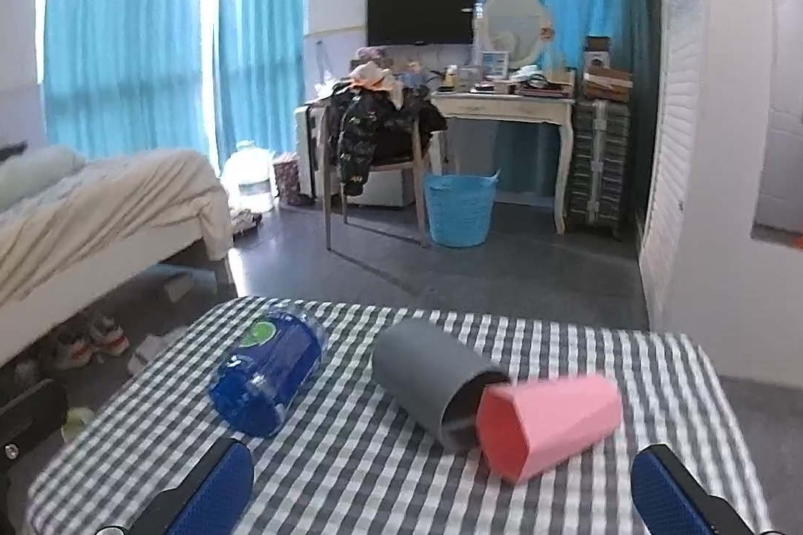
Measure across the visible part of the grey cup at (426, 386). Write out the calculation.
Physical size ≈ 6.9 cm
Edge pixels: (408, 416), (457, 339)
Size in pixels = √((457 - 408)² + (416 - 339)²) = 91 px
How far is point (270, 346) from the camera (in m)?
0.338
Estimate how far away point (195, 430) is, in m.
0.334
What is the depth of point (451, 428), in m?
0.333
